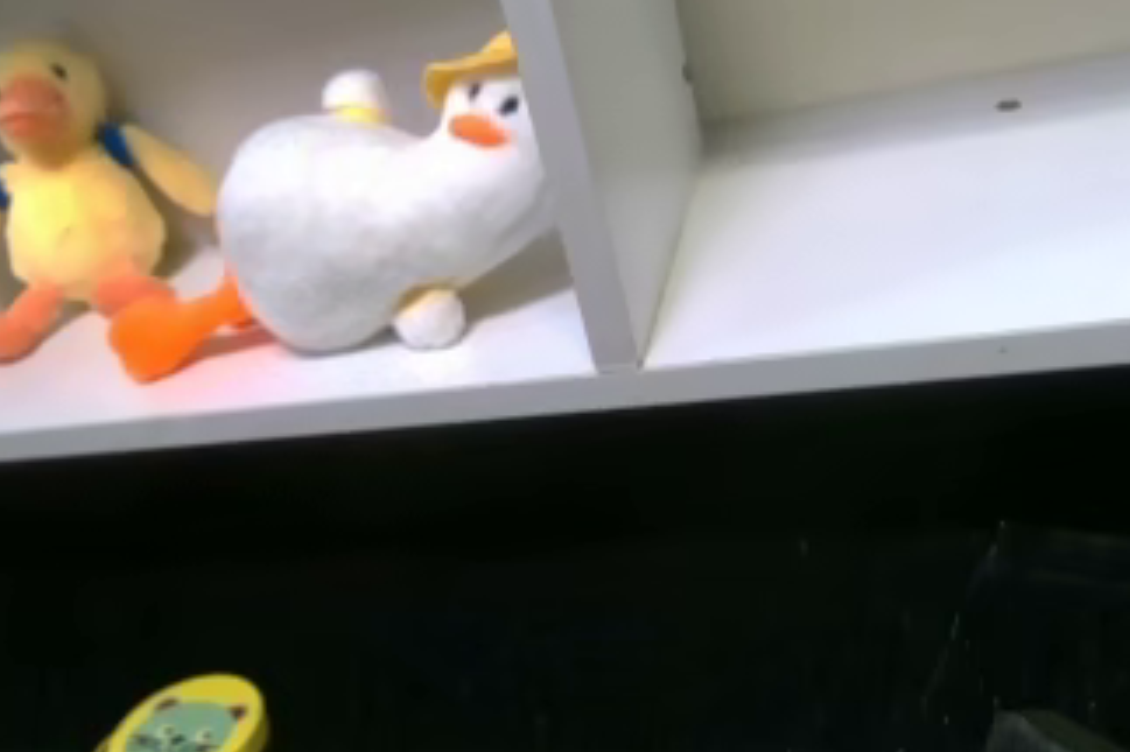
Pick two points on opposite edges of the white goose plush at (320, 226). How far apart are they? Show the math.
Actual size ≈ 7.4 cm
Edges: (294, 119), (349, 343)
Size in the image = √((349 - 294)² + (343 - 119)²) = 231 px
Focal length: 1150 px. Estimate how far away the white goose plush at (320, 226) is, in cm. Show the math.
Distance = focal length × actual size / size in the image = 1150 × 7.4 / 231 = 36.8 cm
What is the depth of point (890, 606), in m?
0.33
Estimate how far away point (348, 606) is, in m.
0.41
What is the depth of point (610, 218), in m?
0.31
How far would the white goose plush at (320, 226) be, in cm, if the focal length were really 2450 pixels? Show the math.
Distance = focal length × actual size / size in the image = 2450 × 7.4 / 231 = 78.5 cm
